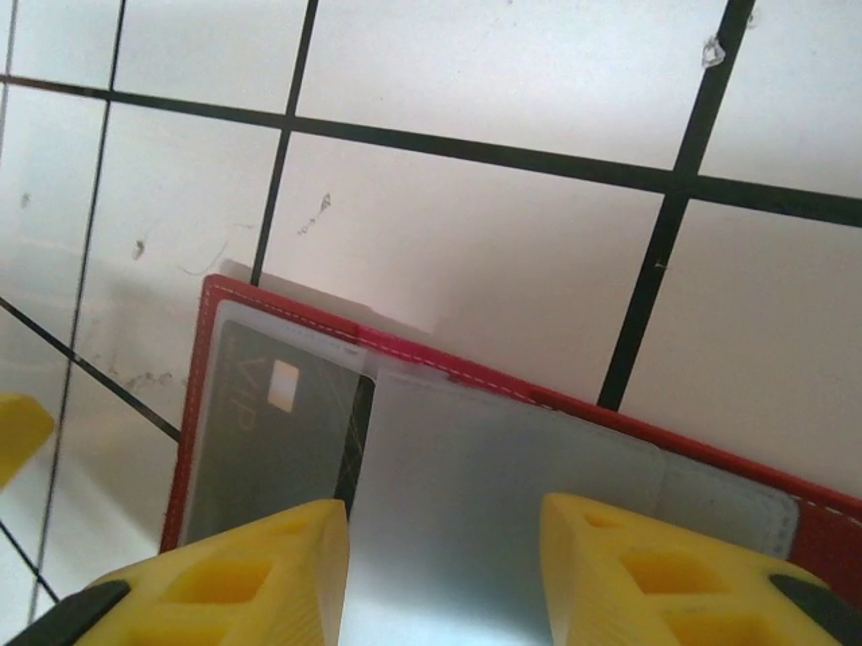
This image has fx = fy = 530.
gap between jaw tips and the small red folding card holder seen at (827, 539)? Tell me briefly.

Approximately 5.8 centimetres.

